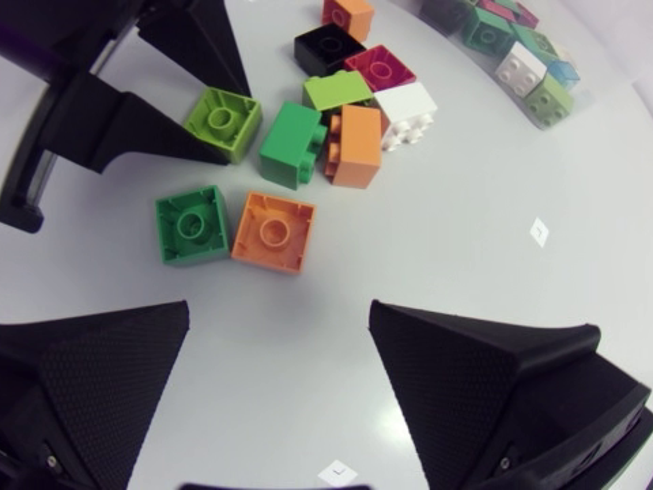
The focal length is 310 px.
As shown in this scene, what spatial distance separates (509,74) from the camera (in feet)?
0.582

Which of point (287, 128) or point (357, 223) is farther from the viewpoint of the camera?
point (357, 223)

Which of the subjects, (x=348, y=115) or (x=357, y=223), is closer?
(x=348, y=115)

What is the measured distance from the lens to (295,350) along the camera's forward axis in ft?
0.488

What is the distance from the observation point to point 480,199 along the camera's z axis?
0.573 feet

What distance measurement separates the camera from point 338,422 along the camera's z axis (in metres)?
0.145

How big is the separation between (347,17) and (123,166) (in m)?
0.171

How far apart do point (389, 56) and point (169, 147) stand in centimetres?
13.8

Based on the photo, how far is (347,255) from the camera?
0.160 meters

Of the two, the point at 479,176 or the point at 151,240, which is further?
the point at 479,176

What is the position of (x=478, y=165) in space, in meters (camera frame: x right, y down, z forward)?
(0.099, -0.049, 0.179)

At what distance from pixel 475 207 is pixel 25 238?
11.73 inches

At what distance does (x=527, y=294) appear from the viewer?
0.169 metres

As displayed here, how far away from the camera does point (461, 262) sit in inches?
6.55

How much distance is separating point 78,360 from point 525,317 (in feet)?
0.711

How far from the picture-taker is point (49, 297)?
13.3 cm

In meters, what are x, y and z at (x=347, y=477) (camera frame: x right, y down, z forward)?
(0.017, 0.131, 0.139)

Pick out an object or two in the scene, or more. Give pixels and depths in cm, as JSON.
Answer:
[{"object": "orange brick", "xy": [275, 230], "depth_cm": 14.1}, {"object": "dark green brick", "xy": [193, 221], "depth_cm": 14.0}]
